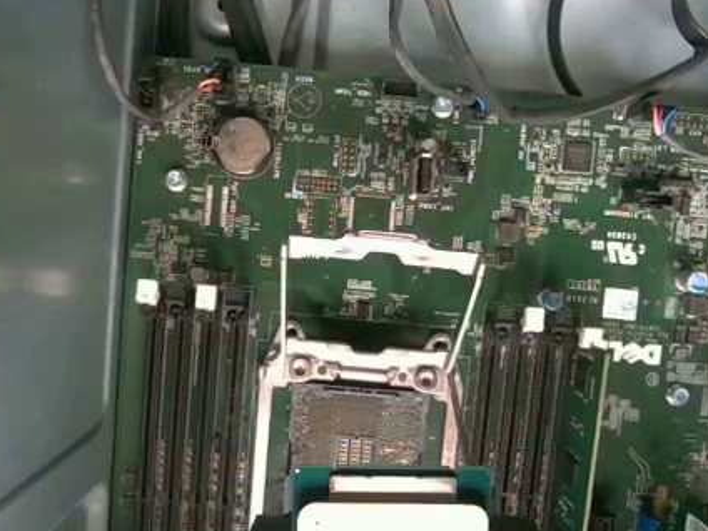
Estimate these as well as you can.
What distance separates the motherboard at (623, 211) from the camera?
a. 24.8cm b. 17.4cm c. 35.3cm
a

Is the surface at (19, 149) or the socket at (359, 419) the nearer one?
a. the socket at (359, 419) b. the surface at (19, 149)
b

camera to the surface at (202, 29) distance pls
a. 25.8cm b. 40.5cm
a

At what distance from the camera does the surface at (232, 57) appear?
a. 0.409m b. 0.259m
b

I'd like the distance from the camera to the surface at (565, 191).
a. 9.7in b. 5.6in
a

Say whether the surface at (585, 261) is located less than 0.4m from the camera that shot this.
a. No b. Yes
b

